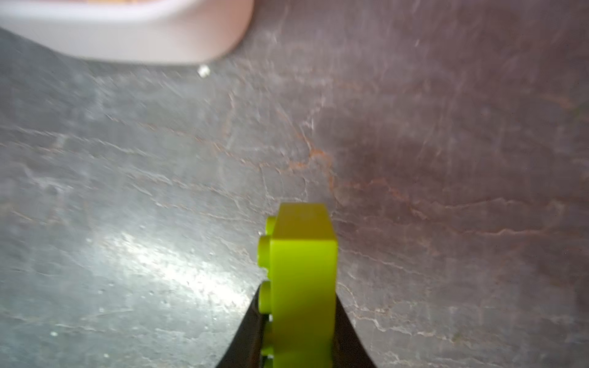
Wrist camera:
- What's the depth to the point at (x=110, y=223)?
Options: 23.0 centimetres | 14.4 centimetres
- 14.4 centimetres
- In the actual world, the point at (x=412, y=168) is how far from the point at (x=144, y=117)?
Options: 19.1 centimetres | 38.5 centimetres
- 19.1 centimetres
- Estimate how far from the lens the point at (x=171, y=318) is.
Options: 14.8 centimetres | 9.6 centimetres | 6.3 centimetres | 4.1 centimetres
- 14.8 centimetres
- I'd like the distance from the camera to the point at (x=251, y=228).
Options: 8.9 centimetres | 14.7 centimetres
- 14.7 centimetres
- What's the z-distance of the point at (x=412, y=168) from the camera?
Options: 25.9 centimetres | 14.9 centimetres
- 14.9 centimetres
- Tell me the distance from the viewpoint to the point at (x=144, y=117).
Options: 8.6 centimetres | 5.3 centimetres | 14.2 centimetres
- 14.2 centimetres
